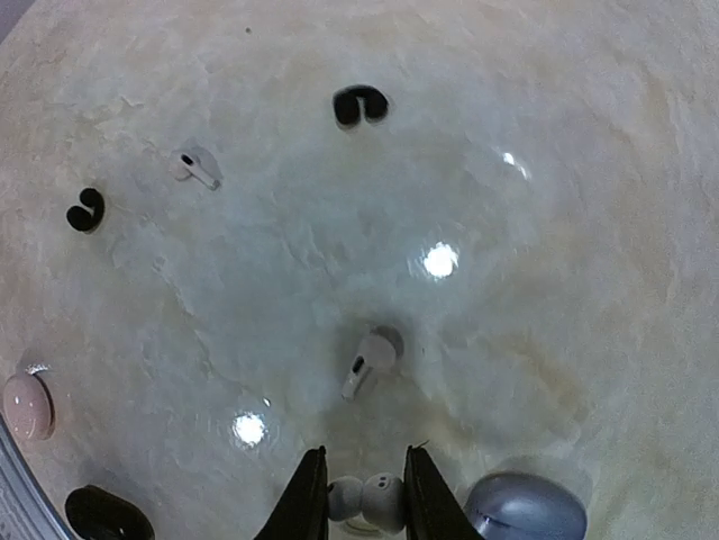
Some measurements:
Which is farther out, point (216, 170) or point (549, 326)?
point (216, 170)
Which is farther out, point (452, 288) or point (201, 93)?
point (201, 93)
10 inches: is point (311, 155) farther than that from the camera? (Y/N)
N
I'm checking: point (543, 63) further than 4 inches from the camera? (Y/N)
Y
